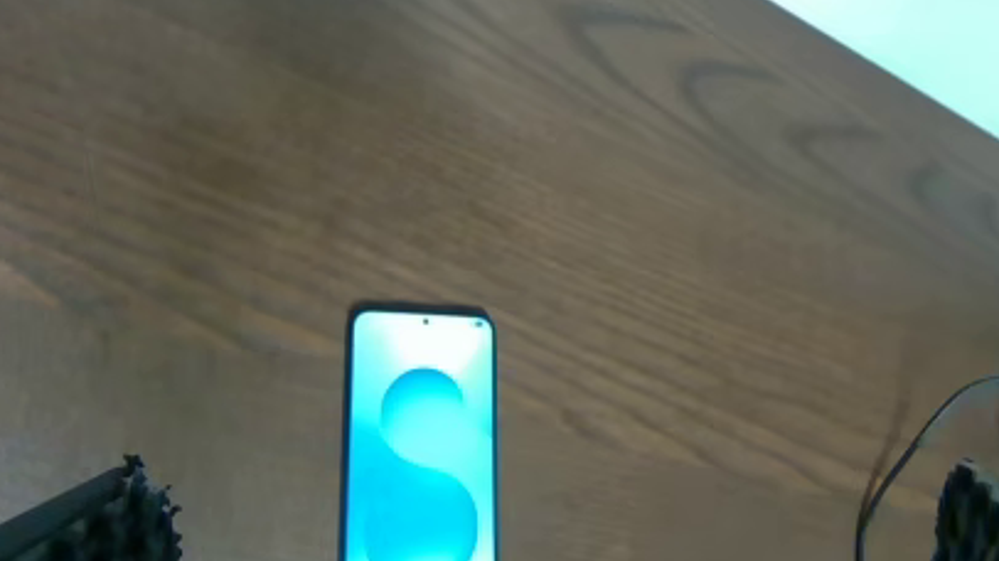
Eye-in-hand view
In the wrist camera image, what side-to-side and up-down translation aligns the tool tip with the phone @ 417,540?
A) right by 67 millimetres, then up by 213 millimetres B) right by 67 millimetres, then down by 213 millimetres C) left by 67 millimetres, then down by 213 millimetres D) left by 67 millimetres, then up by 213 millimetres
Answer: C
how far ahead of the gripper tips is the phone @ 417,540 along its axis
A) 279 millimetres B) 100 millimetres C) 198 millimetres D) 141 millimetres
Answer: C
